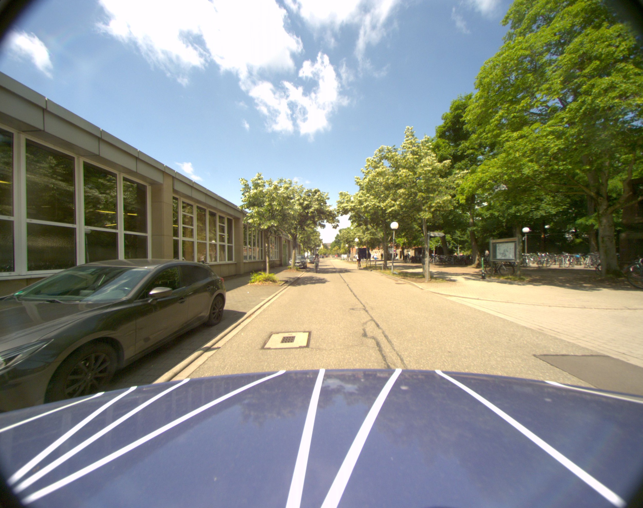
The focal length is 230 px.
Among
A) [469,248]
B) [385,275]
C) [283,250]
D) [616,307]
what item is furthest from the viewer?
[469,248]

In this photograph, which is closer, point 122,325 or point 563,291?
point 122,325

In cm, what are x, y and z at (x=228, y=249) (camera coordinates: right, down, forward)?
(-658, -45, 1576)

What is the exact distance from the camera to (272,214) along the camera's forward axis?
1070 centimetres

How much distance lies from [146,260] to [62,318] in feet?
21.8

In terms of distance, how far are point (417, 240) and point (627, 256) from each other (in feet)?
113

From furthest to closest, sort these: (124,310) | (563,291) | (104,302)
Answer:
(563,291) → (104,302) → (124,310)

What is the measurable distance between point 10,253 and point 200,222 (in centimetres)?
690

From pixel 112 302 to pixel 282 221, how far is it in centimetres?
756

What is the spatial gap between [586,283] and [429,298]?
7431 millimetres

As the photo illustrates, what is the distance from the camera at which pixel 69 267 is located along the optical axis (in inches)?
261

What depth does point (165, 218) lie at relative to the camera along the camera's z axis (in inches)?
336

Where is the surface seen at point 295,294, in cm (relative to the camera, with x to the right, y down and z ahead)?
(-119, 166, 991)

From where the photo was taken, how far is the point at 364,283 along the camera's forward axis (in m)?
13.2

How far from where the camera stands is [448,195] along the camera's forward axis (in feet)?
40.1

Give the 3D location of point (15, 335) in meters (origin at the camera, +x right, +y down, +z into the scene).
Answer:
(-2.85, 0.74, 2.09)

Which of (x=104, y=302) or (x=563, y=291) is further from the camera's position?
(x=563, y=291)

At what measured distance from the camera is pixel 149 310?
303 centimetres

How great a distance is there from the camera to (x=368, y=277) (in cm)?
1669

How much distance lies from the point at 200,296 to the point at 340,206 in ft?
58.1

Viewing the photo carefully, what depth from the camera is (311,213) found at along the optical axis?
16888mm

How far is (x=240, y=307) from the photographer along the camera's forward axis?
23.8 ft
